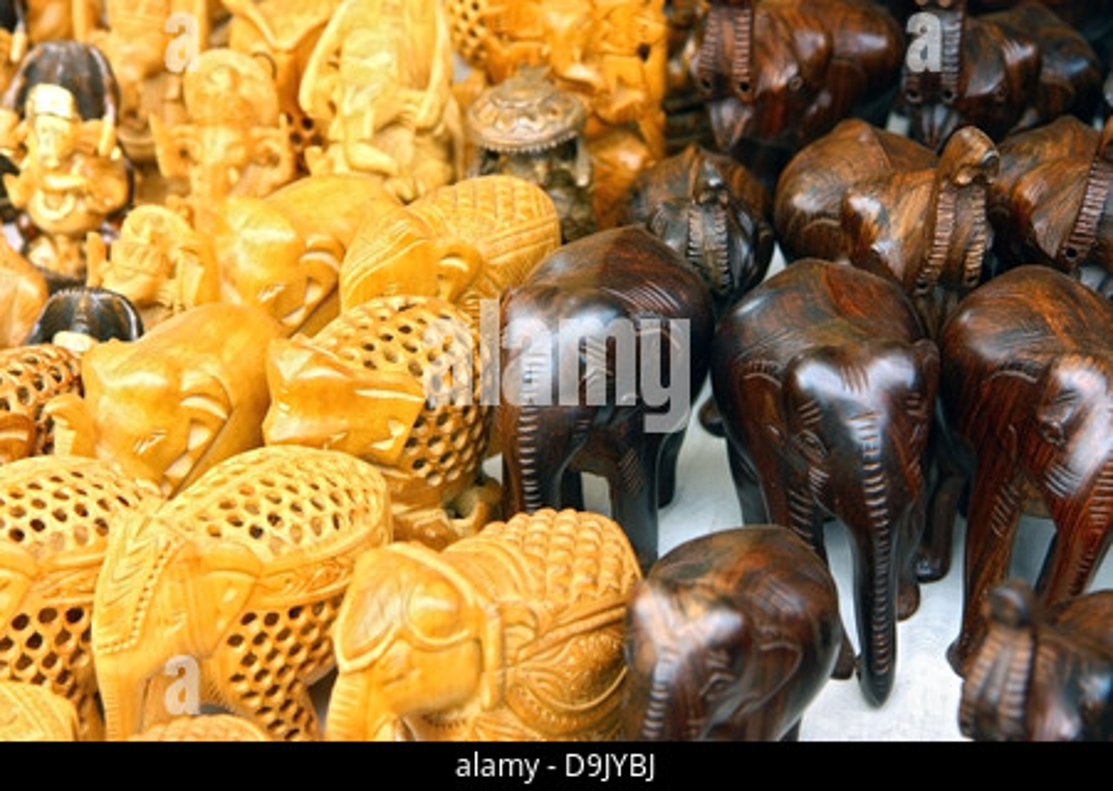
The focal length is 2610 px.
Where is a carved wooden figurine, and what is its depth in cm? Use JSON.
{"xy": [832, 428], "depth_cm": 57.0}
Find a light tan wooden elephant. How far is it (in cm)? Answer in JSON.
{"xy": [236, 592], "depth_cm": 55.9}
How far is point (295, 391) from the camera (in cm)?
60.0
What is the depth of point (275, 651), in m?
0.577
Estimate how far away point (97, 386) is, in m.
0.610
